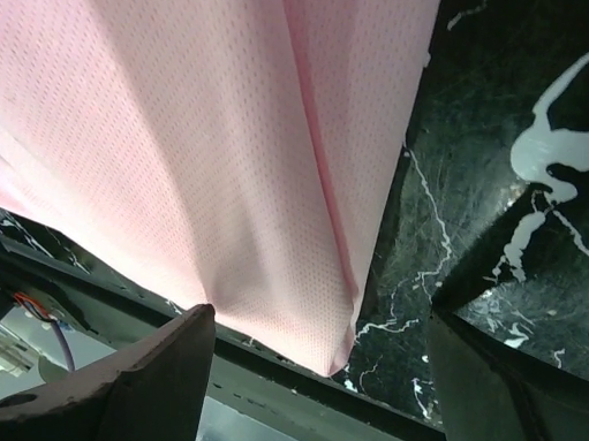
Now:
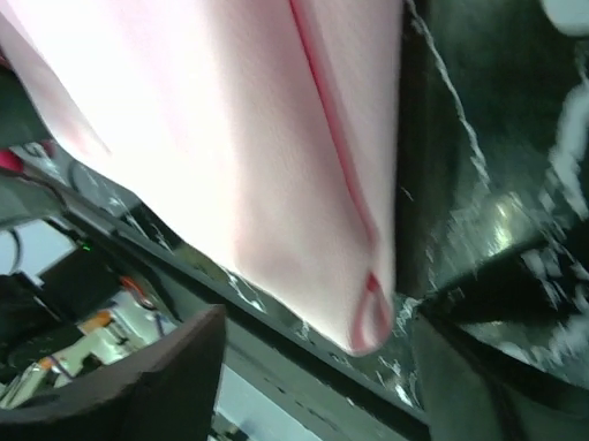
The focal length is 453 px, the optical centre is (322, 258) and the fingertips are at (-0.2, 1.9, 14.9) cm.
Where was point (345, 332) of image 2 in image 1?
[323, 362]
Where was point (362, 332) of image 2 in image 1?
[336, 359]
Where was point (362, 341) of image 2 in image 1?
[335, 366]
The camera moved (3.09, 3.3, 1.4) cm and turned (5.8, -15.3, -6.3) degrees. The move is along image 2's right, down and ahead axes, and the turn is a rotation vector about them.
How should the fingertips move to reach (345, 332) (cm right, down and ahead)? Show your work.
In image 1: (323, 362)
Lens distortion: small
Corrected for the turn = (323, 362) rotated by (-5.8, 15.3, 6.3) degrees = (434, 423)
Parallax in y = 423 - 332 = 91 px
Pixels from centre = 423 - 258 = 165 px
Depth = (focal length · move down - pixels from centre · move ahead) / parallax = (453 · 3.3 - 165 · 1.4) / 91 = (1494.9 - 231) / 91 = 1263.9 / 91 = 13.9 cm
Right of the camera = (x - centre x) · depth / focal length = (345 - 322) · 13.9 / 453 = 0.7 cm
Down from the camera = (y - centre y) · depth / focal length = (332 - 258) · 13.9 / 453 = 2.3 cm
Offset = (right, down, depth) - fingertips = (0.7, 2.3, 13.9) - (-0.2, 1.9, 14.9) = (0.9, 0.4, -1.0) cm
Between the fingers? yes
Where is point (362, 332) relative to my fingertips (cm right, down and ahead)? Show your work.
In image 1: (336, 359)
Lens distortion: small
Corrected for the turn = (336, 359) rotated by (-5.8, 15.3, 6.3) degrees = (448, 422)
Parallax in y = 422 - 332 = 90 px
Pixels from centre = 422 - 258 = 164 px
Depth = (focal length · move down - pixels from centre · move ahead) / parallax = (453 · 3.3 - 164 · 1.4) / 90 = (1494.9 - 229.6) / 90 = 1265.3 / 90 = 14.1 cm
Right of the camera = (x - centre x) · depth / focal length = (362 - 322) · 14.1 / 453 = 1.2 cm
Down from the camera = (y - centre y) · depth / focal length = (332 - 258) · 14.1 / 453 = 2.3 cm
Offset = (right, down, depth) - fingertips = (1.2, 2.3, 14.1) - (-0.2, 1.9, 14.9) = (1.4, 0.4, -0.8) cm
Between the fingers? yes
